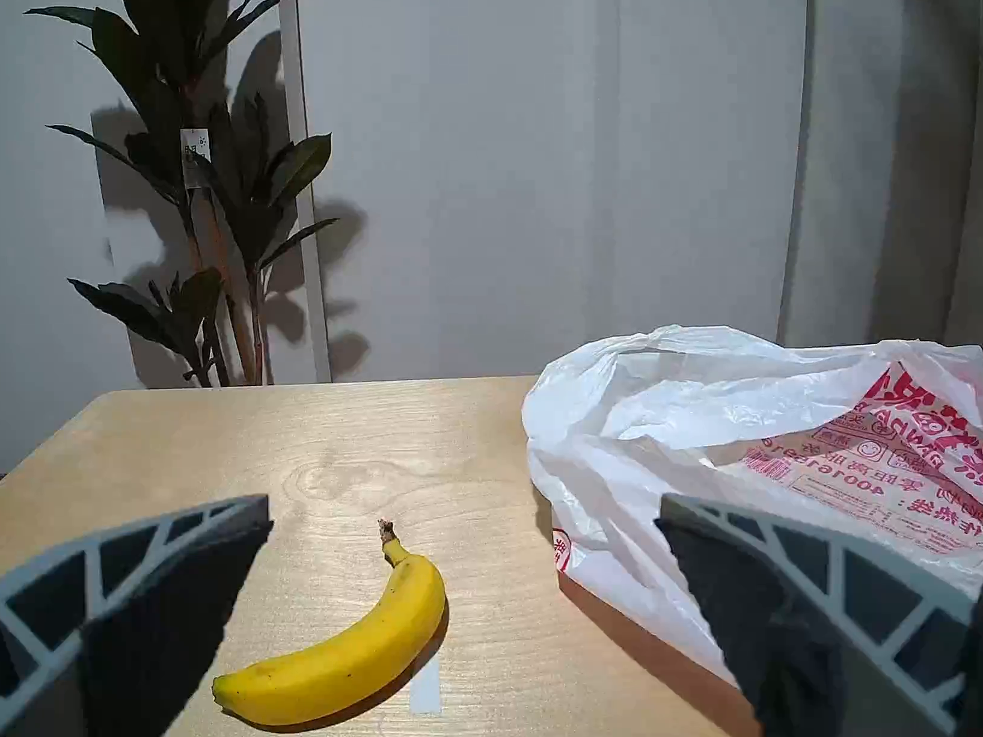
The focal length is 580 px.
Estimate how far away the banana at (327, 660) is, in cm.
27.4
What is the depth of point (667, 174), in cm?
148.4
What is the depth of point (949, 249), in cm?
180.8
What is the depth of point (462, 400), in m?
0.556
